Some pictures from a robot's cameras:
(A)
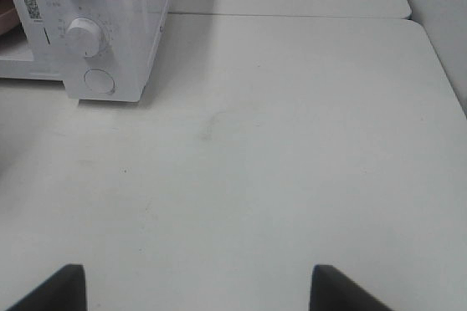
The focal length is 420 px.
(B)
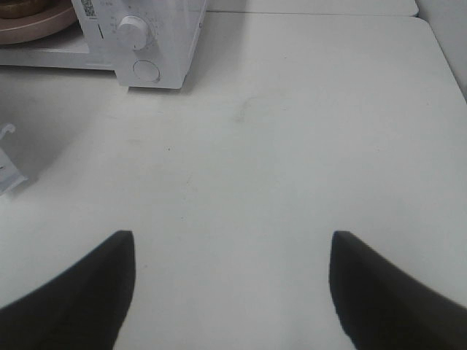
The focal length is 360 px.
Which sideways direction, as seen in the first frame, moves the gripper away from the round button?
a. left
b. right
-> b. right
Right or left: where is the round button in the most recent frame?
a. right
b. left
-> b. left
